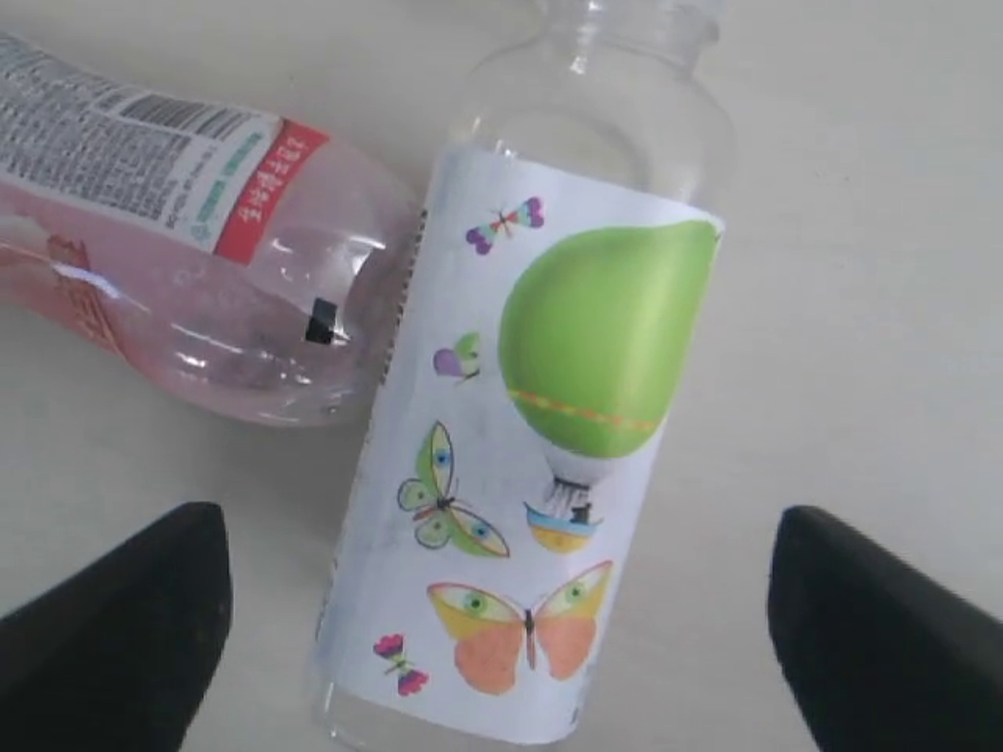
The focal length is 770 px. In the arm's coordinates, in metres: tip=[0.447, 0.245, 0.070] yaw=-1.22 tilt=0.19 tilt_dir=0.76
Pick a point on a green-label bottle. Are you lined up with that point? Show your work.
Green-label bottle: at (541, 455)
Spot straight below the gripper: (517, 491)
Error right in the picture ~ 0.004 m
Error up in the picture ~ 0.008 m
Picture right, in the arm's axes = (cos(yaw), sin(yaw)) = (cos(-1.22), sin(-1.22)) = (0.344, -0.939)
Picture up, in the arm's axes = (-sin(yaw), cos(yaw)) = (0.939, 0.344)
Move = error right * picture right + error up * picture up = 0.004 * (0.344, -0.939) + 0.008 * (0.939, 0.344) = (0.009, -0.001) m
New position = tip + move = (0.447, 0.245) + (0.009, -0.001) = (0.456, 0.244) m
Distance to move = sqrt(0.009**2 + (-0.001)**2) = 0.009 m
Lined up (within 0.02 m)? 0.009 < 0.02, so yes
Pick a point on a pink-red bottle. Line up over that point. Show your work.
Pink-red bottle: at (188, 268)
Spot straight below the gripper: (517, 491)
Error right in the picture ~ -0.067 m
Error up in the picture ~ 0.041 m
Picture right, in the arm's axes = (cos(yaw), sin(yaw)) = (cos(-1.22), sin(-1.22)) = (0.344, -0.939)
Picture up, in the arm's axes = (-sin(yaw), cos(yaw)) = (0.939, 0.344)
Move = error right * picture right + error up * picture up = -0.067 * (0.344, -0.939) + 0.041 * (0.939, 0.344) = (0.015, 0.077) m
New position = tip + move = (0.447, 0.245) + (0.015, 0.077) = (0.462, 0.322) m
Distance to move = sqrt(0.015**2 + 0.077**2) = 0.078 m
Already lined up (within 0.02 m)? 0.078 >= 0.02, so no
